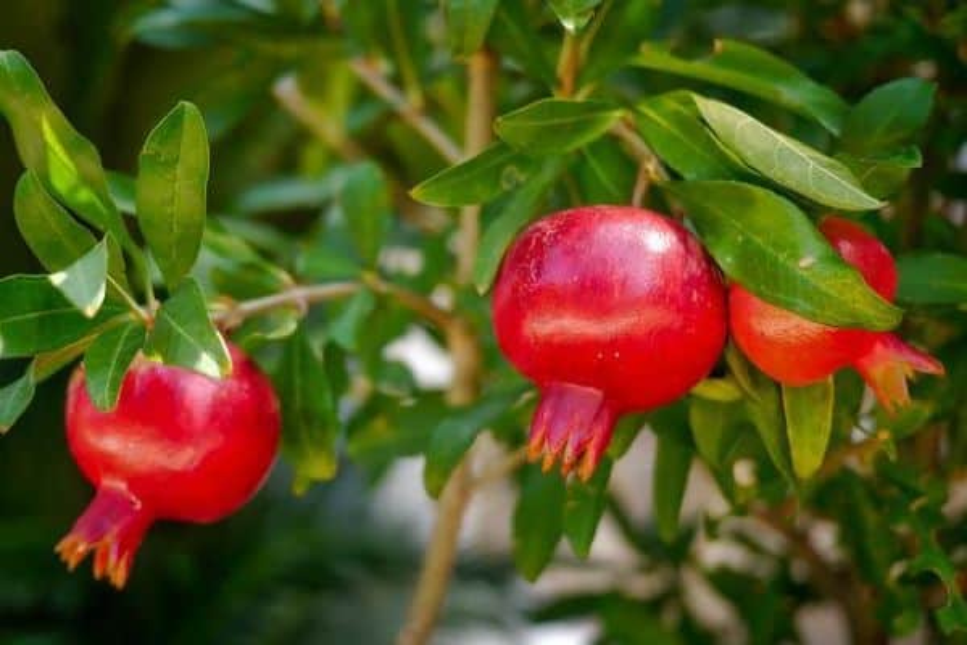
Could you estimate how far the green leaf at [780, 255] is from the camera?
[A] 84.0 centimetres
[B] 40.8 centimetres
Answer:
[B] 40.8 centimetres
Checking: how far is the spot at pixel [680, 258] from my camera right now?
[A] 41.1 centimetres
[B] 192.8 centimetres
[C] 89.1 centimetres
Answer:
[A] 41.1 centimetres
What depth does the camera see the spot at pixel [136, 421] at?
[A] 43.7 centimetres
[B] 14.0 centimetres
[C] 24.8 centimetres
Answer:
[A] 43.7 centimetres
The spot at pixel [519, 192] — depth?
[A] 46.9 centimetres
[B] 29.0 centimetres
Answer:
[A] 46.9 centimetres
